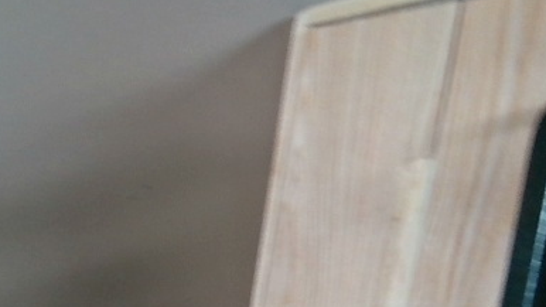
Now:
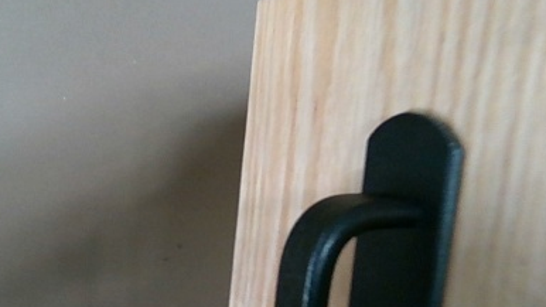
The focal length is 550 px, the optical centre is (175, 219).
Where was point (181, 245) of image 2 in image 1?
[152, 183]
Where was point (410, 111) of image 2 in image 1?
moved
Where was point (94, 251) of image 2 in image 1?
[69, 178]
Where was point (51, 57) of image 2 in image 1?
out of view
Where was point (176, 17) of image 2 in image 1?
out of view
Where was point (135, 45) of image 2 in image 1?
out of view
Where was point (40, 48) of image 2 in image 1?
out of view
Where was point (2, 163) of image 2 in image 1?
out of view
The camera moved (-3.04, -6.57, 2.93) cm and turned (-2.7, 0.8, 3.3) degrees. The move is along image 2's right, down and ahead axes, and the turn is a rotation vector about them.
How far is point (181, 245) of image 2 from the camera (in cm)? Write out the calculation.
Match in image 1: (152, 183)
Lens distortion: small
Without the rotation = (152, 183) rotated by (2.7, -0.8, -3.3) degrees = (141, 158)
Parallax in y = 158 − 245 = -87 px
Pixels from centre = 158 − 219 = -61 px
Depth = (focal length × move down − pixels from centre × move ahead) ÷ parallax = (550 × (-6.57) − (-61) × 2.93) ÷ (-87) = (-3613.5 − (-178.73)) ÷ (-87) = -3434.77 ÷ (-87) = 39.5 cm
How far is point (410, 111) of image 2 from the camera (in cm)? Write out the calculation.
Match in image 1: it moved, so can't triangulate
Depth ≈ 14.8 cm
